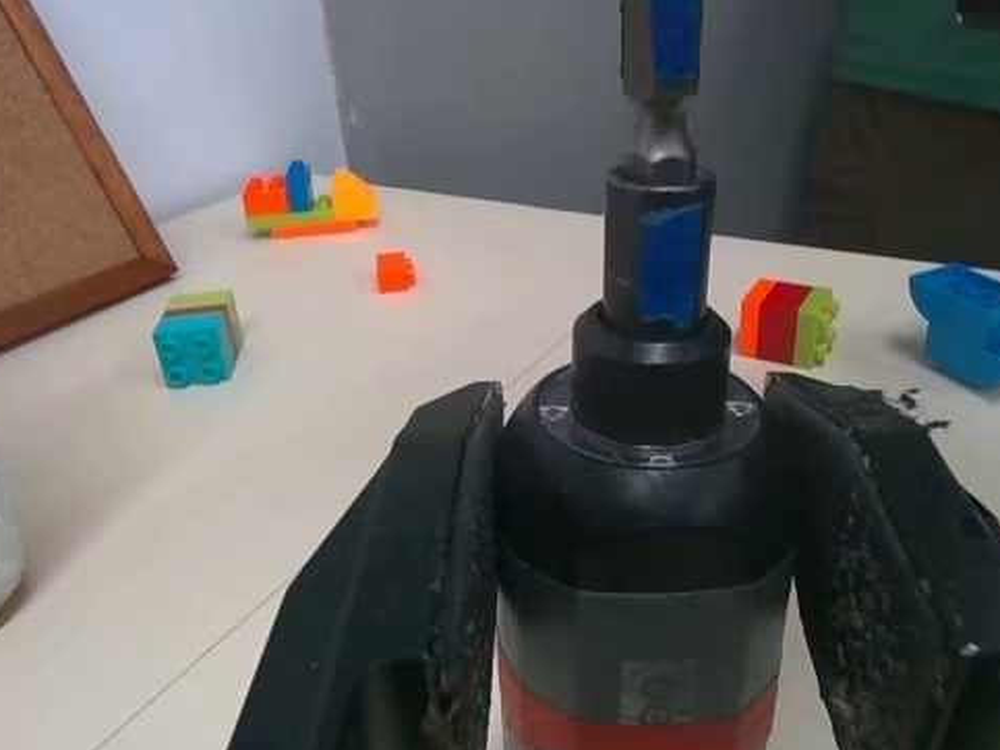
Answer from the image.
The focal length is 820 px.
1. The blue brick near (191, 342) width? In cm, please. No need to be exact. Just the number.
4
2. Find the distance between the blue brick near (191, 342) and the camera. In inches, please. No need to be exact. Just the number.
16
